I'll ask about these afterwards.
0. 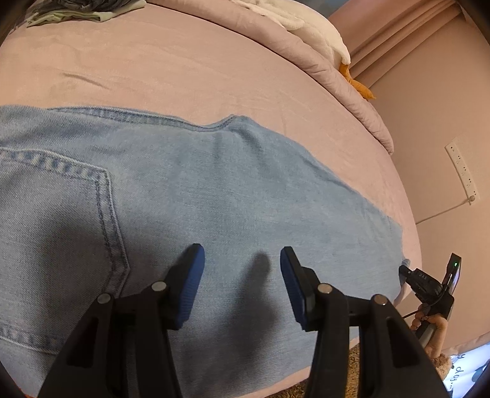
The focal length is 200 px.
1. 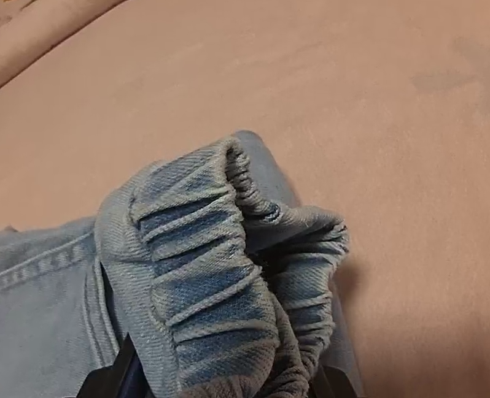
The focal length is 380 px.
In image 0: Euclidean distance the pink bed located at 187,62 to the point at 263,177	17.6 cm
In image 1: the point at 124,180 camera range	22.1 cm
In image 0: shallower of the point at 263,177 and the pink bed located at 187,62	the point at 263,177
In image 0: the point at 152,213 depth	9.1 cm
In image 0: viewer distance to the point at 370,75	106.4 cm
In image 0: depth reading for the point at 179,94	15.3 cm
